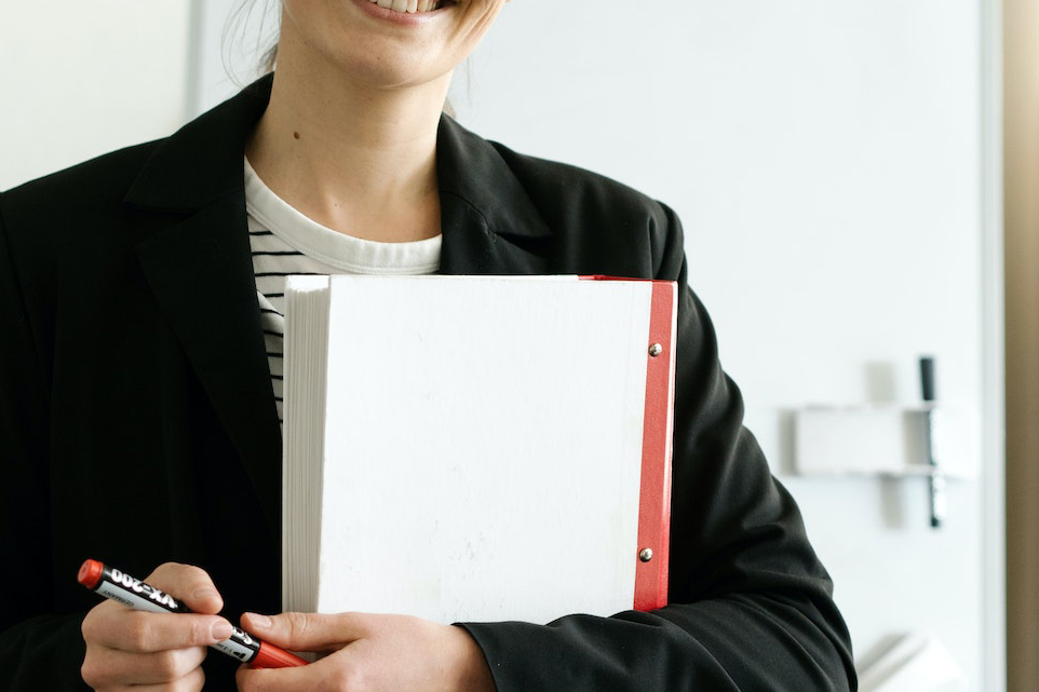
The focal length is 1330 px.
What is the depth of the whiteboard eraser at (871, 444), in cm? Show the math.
Opposite edges: (793, 439), (928, 441)
Actual size ≈ 15.8 cm
Size in pixels = √((928 − 793)² + (441 − 439)²) = 135 px
Distance = focal length × actual size / size in pixels = 1330 × 15.8 / 135 = 155.7 cm
